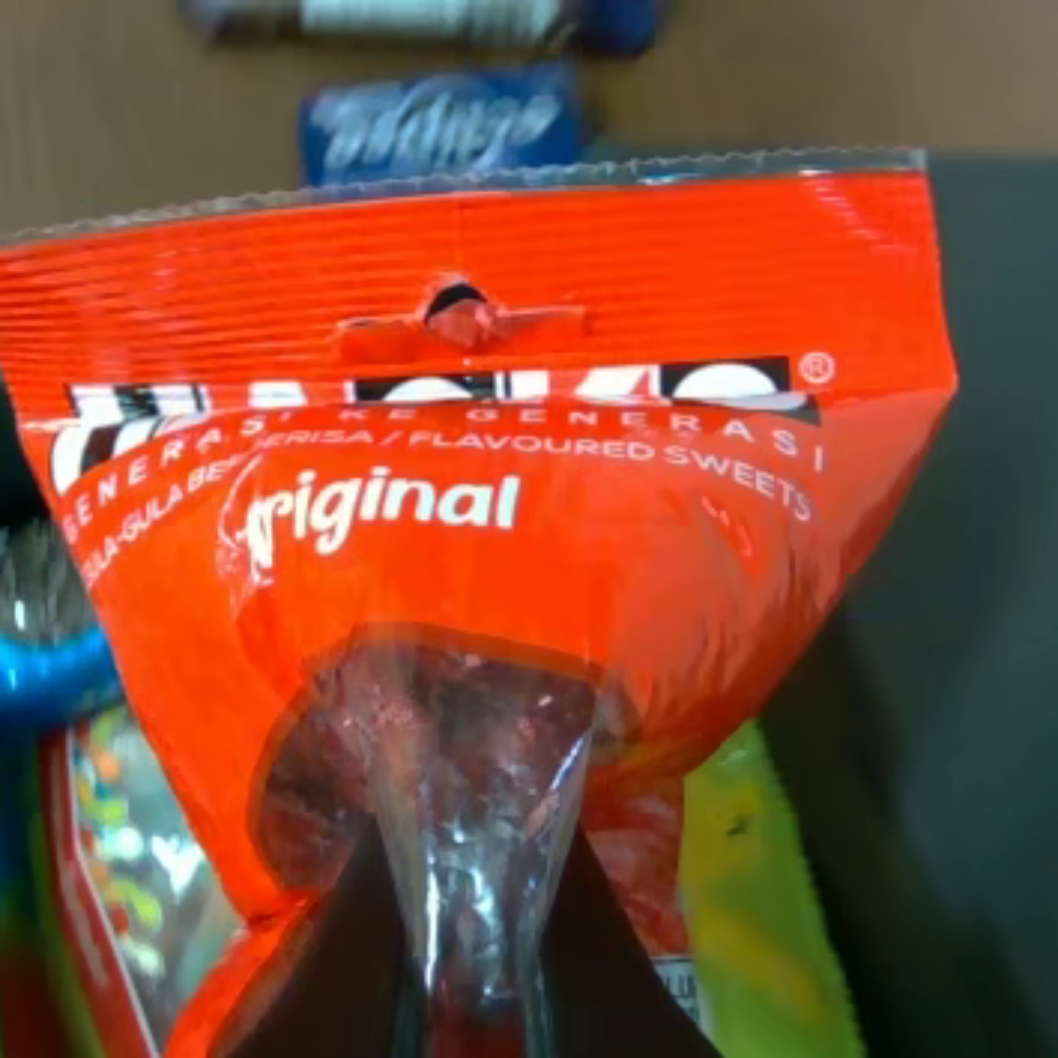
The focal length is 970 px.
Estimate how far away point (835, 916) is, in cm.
19.1
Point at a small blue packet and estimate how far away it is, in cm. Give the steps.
Position in the image: (473, 121)
Opposite edges: (300, 137), (579, 111)
Size in the image = sqrt((579 - 300)^2 + (137 - 111)^2) = 280 px
Real size: about 7.7 cm
Depth = focal length * real size / size in the image = 970 * 7.7 / 280 = 26.7 cm
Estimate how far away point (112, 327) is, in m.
0.103
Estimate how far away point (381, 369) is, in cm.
10.0
